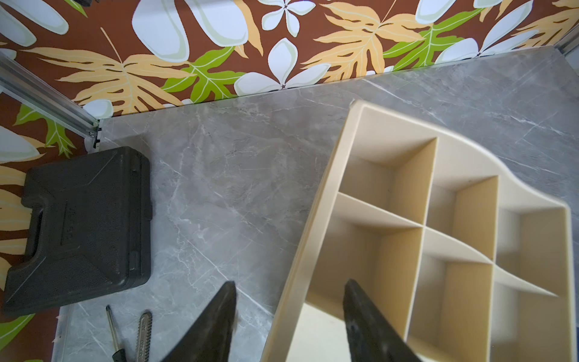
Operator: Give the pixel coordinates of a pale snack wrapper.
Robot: No pale snack wrapper in view.
Operator: Point to a screwdriver, then give the depth in centimetres.
Robot: [112, 332], 33 centimetres
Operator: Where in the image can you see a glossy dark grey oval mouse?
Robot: Can't see any glossy dark grey oval mouse.
